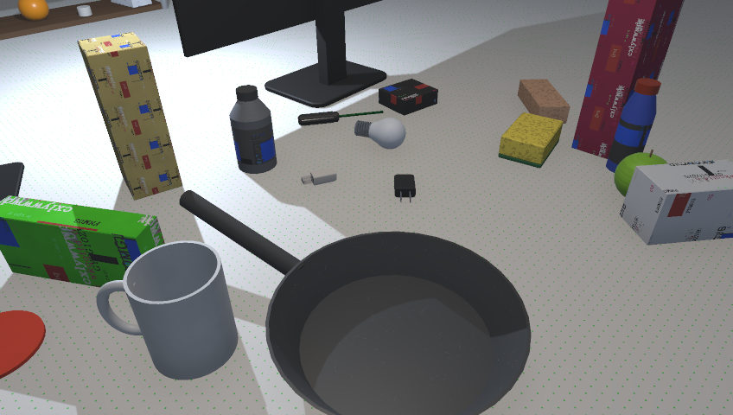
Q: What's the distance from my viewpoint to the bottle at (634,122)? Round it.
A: about 70cm
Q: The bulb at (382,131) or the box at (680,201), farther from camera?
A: the bulb
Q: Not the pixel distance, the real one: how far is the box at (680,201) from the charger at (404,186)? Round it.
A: about 33cm
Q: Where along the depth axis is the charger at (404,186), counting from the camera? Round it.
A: about 69cm
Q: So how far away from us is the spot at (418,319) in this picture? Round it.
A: about 51cm
